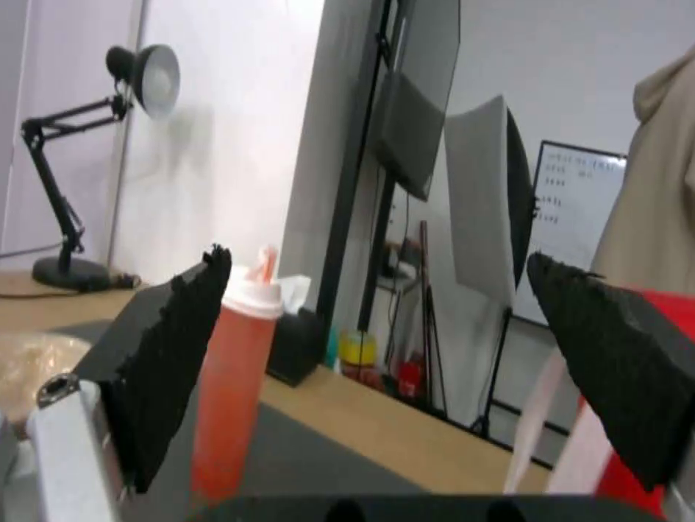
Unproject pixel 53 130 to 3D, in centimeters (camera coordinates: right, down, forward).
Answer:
(-69.6, -23.1, 84.1)

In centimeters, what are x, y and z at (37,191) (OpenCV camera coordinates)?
(-93.8, -15.9, 107.8)

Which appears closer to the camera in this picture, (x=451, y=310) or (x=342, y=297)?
(x=342, y=297)

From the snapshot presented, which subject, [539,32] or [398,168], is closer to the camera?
[398,168]

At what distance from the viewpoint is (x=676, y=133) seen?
0.855 meters

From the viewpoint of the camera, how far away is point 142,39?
987 mm

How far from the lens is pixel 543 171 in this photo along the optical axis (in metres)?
2.205

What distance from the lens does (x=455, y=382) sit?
267.1 centimetres

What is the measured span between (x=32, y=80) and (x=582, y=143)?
2879 mm

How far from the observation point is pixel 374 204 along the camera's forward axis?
52.02 inches

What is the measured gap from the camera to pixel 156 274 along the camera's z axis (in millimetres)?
975

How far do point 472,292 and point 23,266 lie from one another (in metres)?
2.468

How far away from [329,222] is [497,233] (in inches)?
33.85

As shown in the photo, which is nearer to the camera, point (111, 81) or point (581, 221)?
point (111, 81)

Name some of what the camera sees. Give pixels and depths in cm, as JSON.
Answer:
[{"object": "cup", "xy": [236, 378], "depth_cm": 36.7}]

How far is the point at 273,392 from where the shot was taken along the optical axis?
65.7cm

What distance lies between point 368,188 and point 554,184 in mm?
1600

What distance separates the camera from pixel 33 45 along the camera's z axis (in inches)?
42.33
